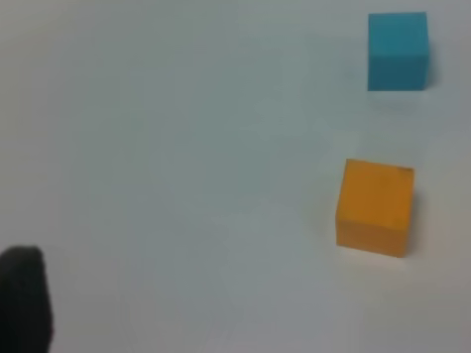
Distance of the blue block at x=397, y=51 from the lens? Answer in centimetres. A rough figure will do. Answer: 41 centimetres
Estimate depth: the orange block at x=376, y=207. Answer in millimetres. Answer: 345 millimetres
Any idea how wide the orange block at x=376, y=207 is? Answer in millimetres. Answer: 41 millimetres
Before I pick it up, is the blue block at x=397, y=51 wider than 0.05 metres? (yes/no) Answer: no
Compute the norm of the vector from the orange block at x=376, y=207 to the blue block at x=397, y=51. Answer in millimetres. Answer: 120 millimetres
